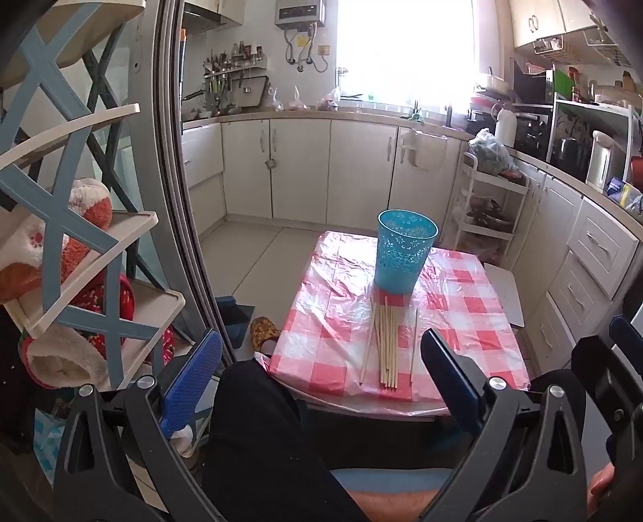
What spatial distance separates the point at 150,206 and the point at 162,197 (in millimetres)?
47

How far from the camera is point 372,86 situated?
1509 mm

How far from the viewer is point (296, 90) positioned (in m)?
1.385

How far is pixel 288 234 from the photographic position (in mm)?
1614

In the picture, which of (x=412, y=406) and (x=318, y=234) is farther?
(x=318, y=234)

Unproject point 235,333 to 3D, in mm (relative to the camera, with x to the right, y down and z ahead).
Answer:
(-320, 274, 869)

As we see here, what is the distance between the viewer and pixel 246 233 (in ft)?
5.289

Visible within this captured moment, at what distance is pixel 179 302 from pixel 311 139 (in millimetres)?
1217

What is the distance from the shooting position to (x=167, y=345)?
16.02 inches

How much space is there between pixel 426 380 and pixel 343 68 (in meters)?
1.997

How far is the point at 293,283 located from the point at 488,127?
1.644 m

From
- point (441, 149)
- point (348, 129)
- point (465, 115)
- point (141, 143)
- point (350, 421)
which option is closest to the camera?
point (141, 143)

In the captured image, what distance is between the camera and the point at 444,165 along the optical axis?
1.192 m

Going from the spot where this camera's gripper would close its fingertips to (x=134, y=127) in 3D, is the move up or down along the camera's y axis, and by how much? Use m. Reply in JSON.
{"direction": "up", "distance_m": 0.268}

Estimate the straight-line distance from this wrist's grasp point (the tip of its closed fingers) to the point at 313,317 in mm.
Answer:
355

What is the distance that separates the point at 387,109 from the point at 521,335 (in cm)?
173.5

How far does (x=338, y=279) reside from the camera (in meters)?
0.578

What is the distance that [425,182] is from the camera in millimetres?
1278

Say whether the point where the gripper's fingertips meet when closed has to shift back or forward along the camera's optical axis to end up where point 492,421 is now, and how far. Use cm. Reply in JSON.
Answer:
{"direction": "back", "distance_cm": 8.4}

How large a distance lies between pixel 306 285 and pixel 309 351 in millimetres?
180

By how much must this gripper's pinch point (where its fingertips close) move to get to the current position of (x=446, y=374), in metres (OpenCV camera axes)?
(0.051, 0.011, -0.048)

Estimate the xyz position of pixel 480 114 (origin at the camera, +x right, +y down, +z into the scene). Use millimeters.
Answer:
(1145, -1045, 1259)

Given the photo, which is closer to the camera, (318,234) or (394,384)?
(394,384)

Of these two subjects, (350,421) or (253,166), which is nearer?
(350,421)

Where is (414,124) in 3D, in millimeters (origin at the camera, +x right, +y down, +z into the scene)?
(511, -735, 1120)

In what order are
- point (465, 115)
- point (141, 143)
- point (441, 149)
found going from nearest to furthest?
1. point (141, 143)
2. point (441, 149)
3. point (465, 115)

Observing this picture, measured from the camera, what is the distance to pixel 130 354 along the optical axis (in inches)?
10.78
